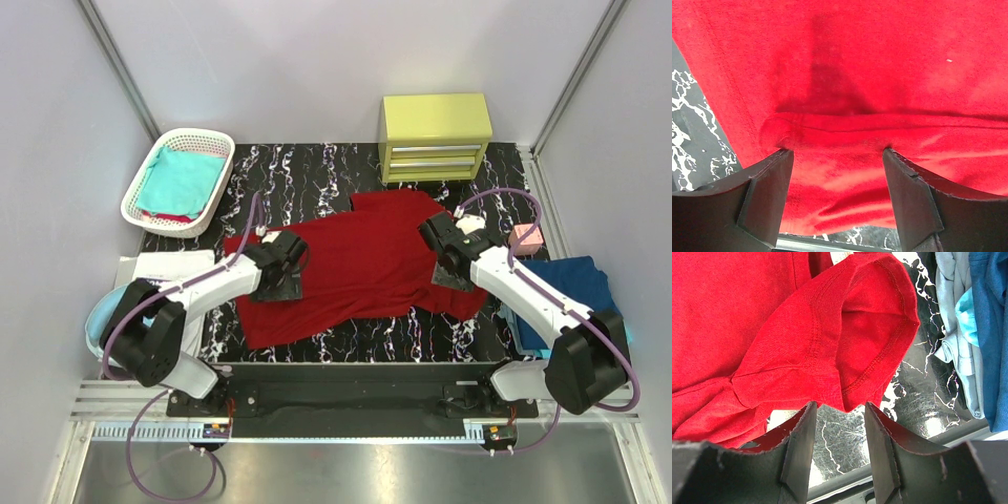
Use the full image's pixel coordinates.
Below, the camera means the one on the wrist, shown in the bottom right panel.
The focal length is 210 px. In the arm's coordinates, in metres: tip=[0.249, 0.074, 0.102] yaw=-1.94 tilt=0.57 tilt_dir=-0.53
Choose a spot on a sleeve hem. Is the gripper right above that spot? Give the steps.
Sleeve hem: pixel (877, 362)
Going straight down, the gripper lands at: (835, 386)
Error right in the image ≈ 0.046 m
Error up in the image ≈ 0.017 m
Image right, in the arm's axes = (cos(yaw), sin(yaw)) = (cos(-1.94), sin(-1.94)) = (-0.361, -0.933)
Image up, in the arm's axes = (-sin(yaw), cos(yaw)) = (0.933, -0.361)
Move = error right * image right + error up * image up = 0.046 * (-0.361, -0.933) + 0.017 * (0.933, -0.361) = (-0.001, -0.049) m
Target = tip + move = (0.249, 0.074) + (-0.001, -0.049) = (0.248, 0.025) m
Length of the move = sqrt((-0.001)^2 + (-0.049)^2) = 0.049 m
Lined up (within 0.02 m)? 0.049 >= 0.02, so no
